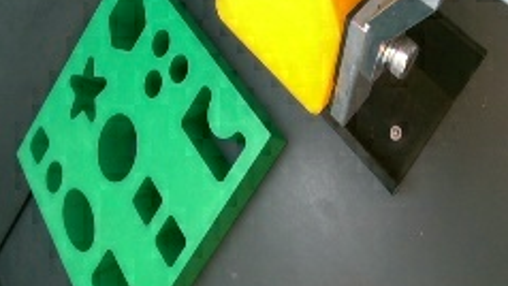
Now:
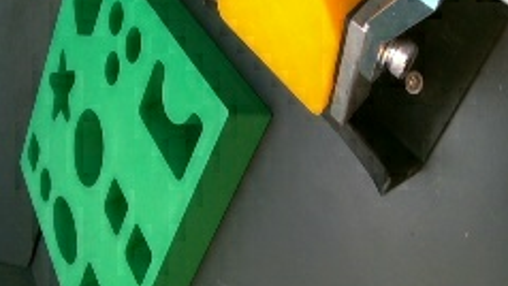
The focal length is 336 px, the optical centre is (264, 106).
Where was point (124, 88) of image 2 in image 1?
[166, 102]
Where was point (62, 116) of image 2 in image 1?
[85, 116]
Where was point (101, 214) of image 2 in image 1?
[128, 206]
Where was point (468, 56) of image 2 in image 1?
[428, 122]
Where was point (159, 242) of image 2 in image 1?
[194, 230]
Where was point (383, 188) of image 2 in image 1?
[393, 192]
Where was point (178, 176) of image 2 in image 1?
[218, 178]
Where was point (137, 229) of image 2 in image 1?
[171, 219]
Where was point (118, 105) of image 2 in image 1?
[157, 115]
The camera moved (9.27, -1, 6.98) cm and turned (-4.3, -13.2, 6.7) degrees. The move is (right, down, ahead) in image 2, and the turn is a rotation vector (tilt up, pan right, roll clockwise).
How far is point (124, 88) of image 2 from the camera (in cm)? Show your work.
In image 1: (166, 102)
Lens distortion: small
Without the rotation = (166, 102) rotated by (4.3, 13.2, -6.7) degrees = (245, 84)
Shift in x = 245 - 124 = 121 px
Pixels from centre = 245 - 264 = -19 px
Depth = (focal length · move right - pixels from centre · move ahead) / shift = (336 · 9.27 - (-19) · 6.98) / 121 = (3114.72 - (-132.62)) / 121 = 3247.34 / 121 = 26.8 cm
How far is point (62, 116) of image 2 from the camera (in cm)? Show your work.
In image 1: (85, 116)
Lens distortion: small
Without the rotation = (85, 116) rotated by (4.3, 13.2, -6.7) degrees = (176, 106)
Shift in x = 176 - 62 = 114 px
Pixels from centre = 176 - 264 = -88 px
Depth = (focal length · move right - pixels from centre · move ahead) / shift = (336 · 9.27 - (-88) · 6.98) / 114 = (3114.72 - (-614.24)) / 114 = 3728.96 / 114 = 32.7 cm
